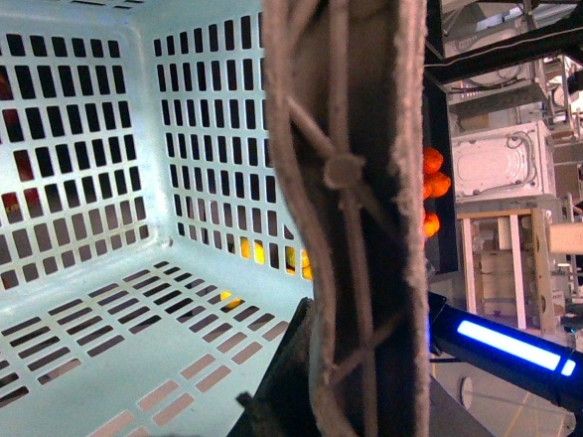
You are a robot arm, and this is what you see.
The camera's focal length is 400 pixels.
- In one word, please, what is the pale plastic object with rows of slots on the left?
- Basket
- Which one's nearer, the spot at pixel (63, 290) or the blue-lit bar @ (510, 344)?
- The spot at pixel (63, 290).
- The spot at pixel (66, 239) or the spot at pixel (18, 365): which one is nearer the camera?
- The spot at pixel (18, 365).
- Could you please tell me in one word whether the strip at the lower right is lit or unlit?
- Lit
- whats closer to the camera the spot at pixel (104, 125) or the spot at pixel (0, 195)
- The spot at pixel (0, 195).
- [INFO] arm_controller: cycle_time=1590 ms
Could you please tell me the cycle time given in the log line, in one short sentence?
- The cycle time is 1590 ms.
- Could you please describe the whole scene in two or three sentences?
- A pale plastic basket with rows of slots fills the left side, and a large dark part, likely of the gripper, runs down the middle in front of it. Orange rounded items sit in a dark container to the right, and patches of yellow and red show through the slots. A glowing blue-white strip is at the lower right, with shelves and equipment in the background.
